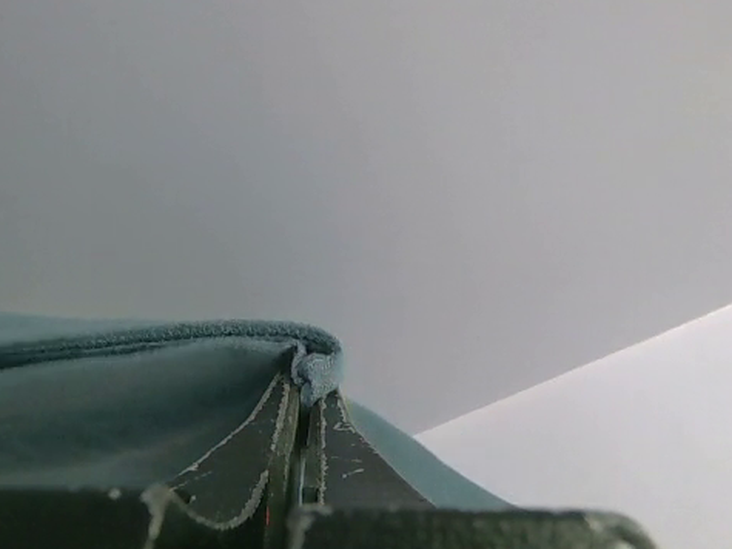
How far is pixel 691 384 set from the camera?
0.945m

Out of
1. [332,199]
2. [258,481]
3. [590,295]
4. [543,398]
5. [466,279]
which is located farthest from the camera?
[543,398]

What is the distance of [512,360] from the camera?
953 mm

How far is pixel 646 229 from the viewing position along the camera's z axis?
0.735 meters

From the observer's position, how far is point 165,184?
0.494 meters

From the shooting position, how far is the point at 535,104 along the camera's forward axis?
1.736 ft

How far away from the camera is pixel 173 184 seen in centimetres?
49.7

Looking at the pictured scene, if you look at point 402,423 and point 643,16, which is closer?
point 643,16

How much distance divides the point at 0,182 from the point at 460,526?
0.514m

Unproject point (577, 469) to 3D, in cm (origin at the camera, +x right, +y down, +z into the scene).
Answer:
(34.3, 31.8, 97.5)

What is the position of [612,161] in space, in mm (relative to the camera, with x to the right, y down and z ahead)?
(244, -111, 616)

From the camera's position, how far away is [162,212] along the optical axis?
1.702 feet

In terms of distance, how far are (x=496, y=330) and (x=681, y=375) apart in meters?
0.335

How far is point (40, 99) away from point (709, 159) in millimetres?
629

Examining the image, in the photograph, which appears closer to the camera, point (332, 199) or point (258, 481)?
point (258, 481)

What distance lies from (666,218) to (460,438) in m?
0.550

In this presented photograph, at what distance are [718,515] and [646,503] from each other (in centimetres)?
9.4

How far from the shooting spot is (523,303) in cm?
81.2

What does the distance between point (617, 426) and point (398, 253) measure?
556 millimetres

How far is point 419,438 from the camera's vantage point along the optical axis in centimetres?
113.3

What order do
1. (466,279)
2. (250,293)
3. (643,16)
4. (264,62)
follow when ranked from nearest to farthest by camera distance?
(264,62) < (643,16) < (250,293) < (466,279)

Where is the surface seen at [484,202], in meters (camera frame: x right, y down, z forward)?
(0.119, -0.071, 0.620)
